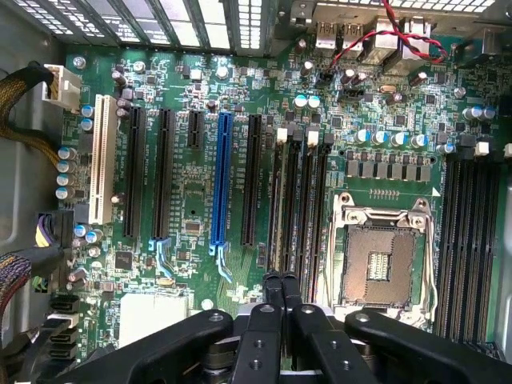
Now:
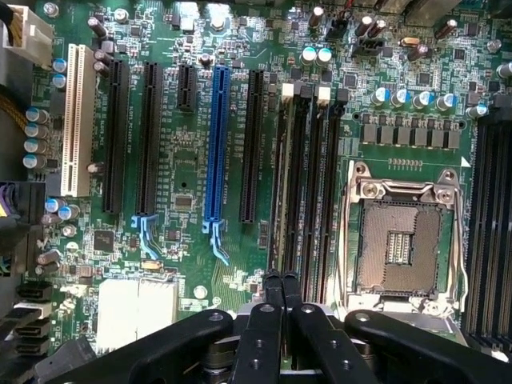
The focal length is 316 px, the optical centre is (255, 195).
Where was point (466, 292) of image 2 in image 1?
[435, 304]
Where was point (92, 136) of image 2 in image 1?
[114, 170]
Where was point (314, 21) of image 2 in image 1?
[305, 72]
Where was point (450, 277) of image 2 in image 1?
[423, 291]
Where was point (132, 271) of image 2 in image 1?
[148, 286]
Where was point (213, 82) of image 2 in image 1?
[218, 125]
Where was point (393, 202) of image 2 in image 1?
[373, 227]
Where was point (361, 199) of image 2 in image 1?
[345, 225]
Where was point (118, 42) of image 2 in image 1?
[136, 89]
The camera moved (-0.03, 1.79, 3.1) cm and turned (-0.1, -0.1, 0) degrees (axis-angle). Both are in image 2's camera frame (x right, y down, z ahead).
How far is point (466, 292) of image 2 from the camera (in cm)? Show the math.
In image 1: (435, 304)
Lens distortion: small
Corrected for the turn = (435, 304) rotated by (0.1, 0.1, 0) degrees = (436, 303)
Parallax in x = 436 - 466 = -30 px
Pixels from centre = 436 - 255 = 181 px
Depth = (focal length × move right - pixels from centre × move ahead) / parallax = (316 × (-0.03) - 181 × 3.1) / (-30) = (-9.48 - 561.1) / (-30) = -570.58 / (-30) = 19.0 cm
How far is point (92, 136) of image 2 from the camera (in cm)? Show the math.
In image 1: (114, 170)
Lens distortion: small
Corrected for the turn = (114, 170) rotated by (0.1, 0.1, 0) degrees = (115, 169)
Parallax in y = 169 - 136 = 33 px
Pixels from centre = 169 - 195 = -26 px
Depth = (focal length × move down - pixels from centre × move ahead) / parallax = (316 × 1.79 - (-26) × 3.1) / 33 = (565.64 - (-80.6)) / 33 = 646.24 / 33 = 19.6 cm
